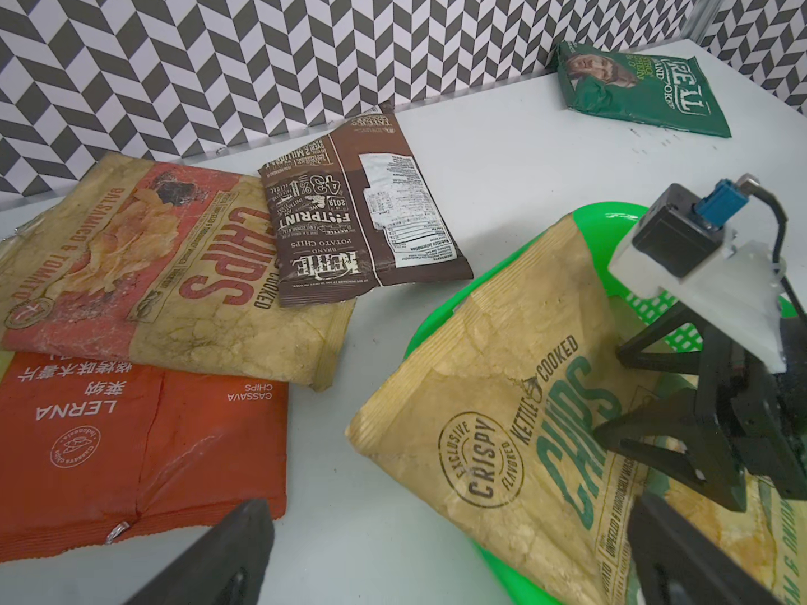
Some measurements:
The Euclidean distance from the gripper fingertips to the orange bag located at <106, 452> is 25.7 centimeters.
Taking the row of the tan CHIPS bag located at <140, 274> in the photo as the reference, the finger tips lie below it.
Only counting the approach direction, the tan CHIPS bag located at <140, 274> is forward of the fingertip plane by 20.6 centimeters.
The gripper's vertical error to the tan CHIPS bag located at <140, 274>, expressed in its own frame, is 3.6 centimeters down.
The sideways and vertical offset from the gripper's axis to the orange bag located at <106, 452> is 20.7 centimeters to the left and 10.8 centimeters down.
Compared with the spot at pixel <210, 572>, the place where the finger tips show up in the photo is higher.
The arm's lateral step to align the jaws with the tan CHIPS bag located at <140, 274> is 22.6 centimeters to the left.
